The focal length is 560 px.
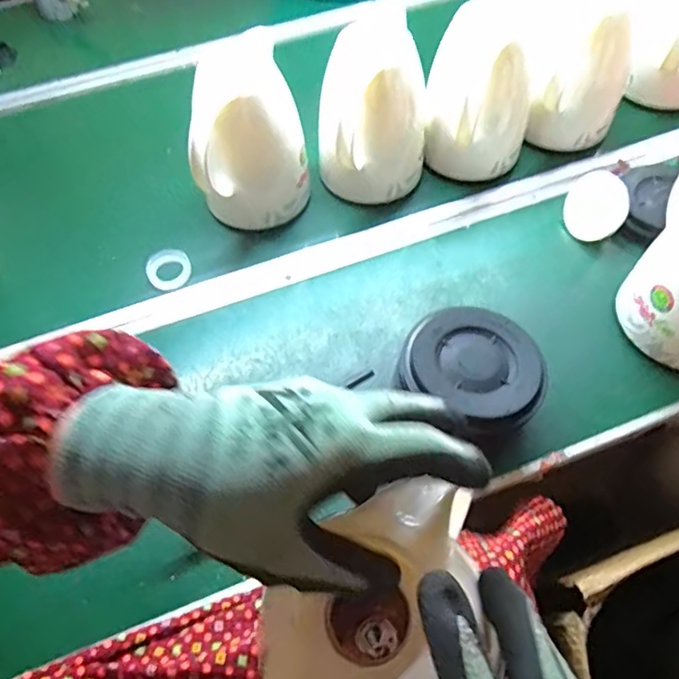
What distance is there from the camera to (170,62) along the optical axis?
91.4cm

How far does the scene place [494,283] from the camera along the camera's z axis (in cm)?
73.7

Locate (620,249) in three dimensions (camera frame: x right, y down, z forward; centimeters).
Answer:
(36.9, -11.8, 74.3)

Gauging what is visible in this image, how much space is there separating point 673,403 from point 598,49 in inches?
18.15

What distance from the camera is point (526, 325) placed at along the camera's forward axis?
0.70 m

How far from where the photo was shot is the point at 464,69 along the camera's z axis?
89.7 centimetres

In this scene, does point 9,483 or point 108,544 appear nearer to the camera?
point 9,483

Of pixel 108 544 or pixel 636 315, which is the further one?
pixel 636 315

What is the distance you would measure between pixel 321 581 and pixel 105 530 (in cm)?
11.5

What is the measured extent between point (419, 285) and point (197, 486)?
1.781 ft

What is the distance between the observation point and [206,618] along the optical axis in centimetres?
46.2

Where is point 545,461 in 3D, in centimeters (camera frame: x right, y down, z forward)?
(21.8, 12.9, 60.1)

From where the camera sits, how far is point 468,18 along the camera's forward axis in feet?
2.86

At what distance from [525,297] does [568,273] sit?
0.07 meters

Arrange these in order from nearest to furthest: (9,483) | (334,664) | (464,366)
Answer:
(9,483)
(334,664)
(464,366)

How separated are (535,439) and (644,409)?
0.14m

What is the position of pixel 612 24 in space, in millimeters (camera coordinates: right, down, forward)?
(342, -396, 707)

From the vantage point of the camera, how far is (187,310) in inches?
27.57

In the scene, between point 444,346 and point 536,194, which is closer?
point 444,346

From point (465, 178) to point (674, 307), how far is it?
0.34m

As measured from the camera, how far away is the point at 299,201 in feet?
2.52

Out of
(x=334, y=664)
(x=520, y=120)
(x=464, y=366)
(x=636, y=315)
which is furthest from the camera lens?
(x=520, y=120)

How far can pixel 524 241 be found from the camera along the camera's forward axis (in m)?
0.77
